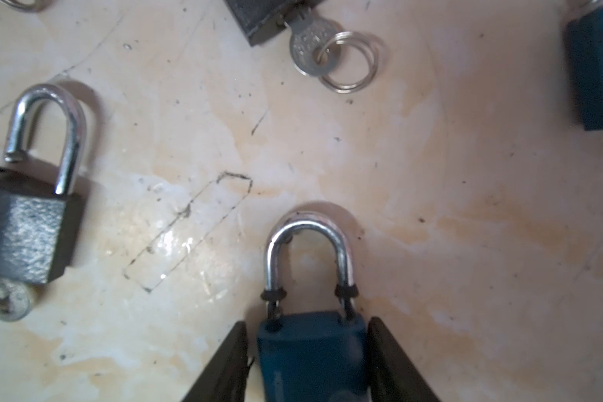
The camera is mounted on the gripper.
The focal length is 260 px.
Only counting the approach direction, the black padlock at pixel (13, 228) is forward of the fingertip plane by 0.7cm.
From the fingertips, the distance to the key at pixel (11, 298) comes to 10.3cm.
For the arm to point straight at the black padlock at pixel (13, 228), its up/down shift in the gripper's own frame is 4.1cm up.
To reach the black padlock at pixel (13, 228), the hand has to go left.
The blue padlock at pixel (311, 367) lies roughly 1.4cm from the fingertips.
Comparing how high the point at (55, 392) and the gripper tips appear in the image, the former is lower.
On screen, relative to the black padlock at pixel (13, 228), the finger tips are lower.
